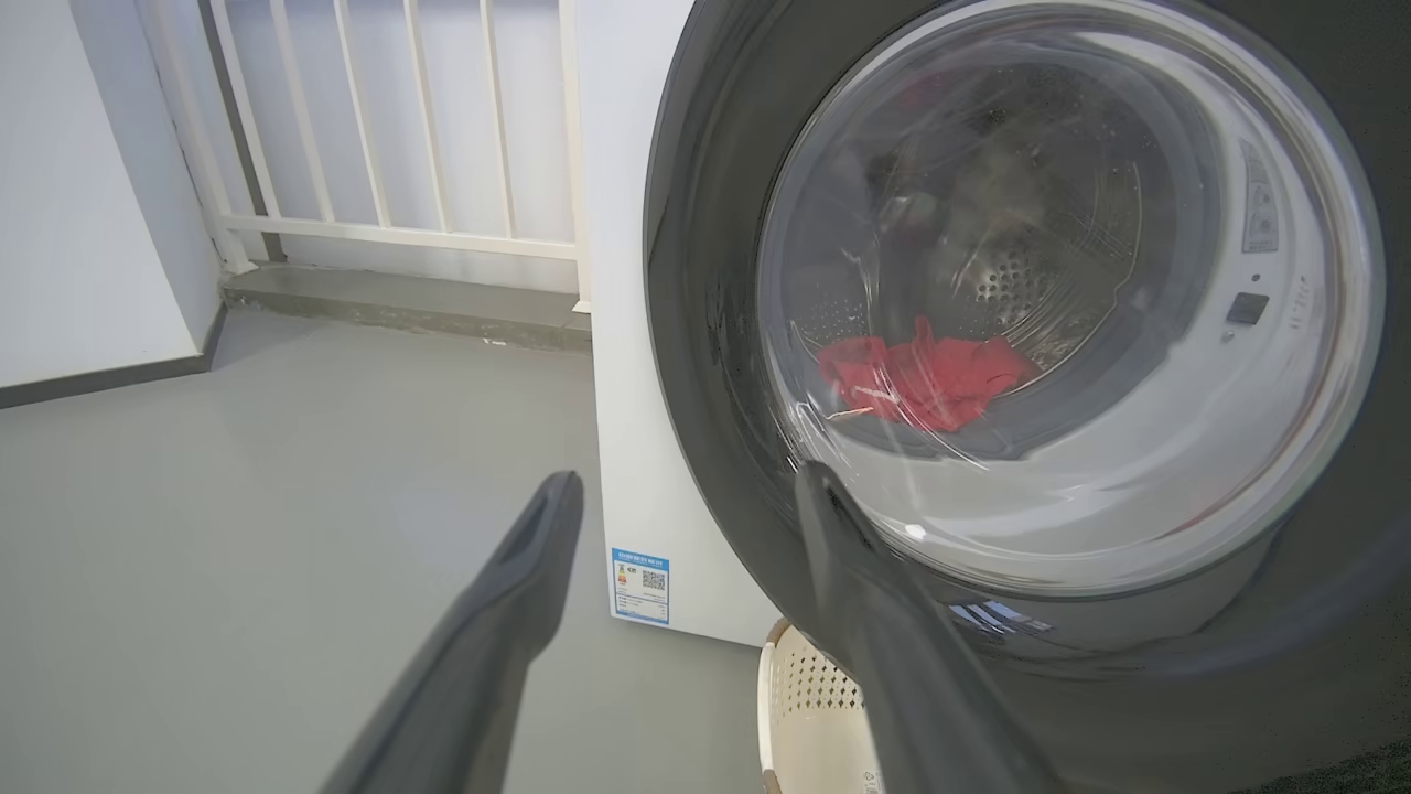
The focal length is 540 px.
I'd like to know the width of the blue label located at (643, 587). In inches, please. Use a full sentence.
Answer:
A gripper closing on the blue label located at (643, 587) needs an opening of about 2.4 in.
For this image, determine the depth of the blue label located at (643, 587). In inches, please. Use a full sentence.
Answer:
From the lens, the blue label located at (643, 587) is about 22.0 in away.
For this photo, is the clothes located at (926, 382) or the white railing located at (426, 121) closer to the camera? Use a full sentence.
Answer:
From the camera's viewpoint, the closer of the clothes located at (926, 382) and the white railing located at (426, 121) is the clothes.
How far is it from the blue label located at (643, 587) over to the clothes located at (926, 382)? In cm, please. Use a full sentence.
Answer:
Measured in 3D, the distance from the blue label located at (643, 587) to the clothes located at (926, 382) is 34.3 cm.
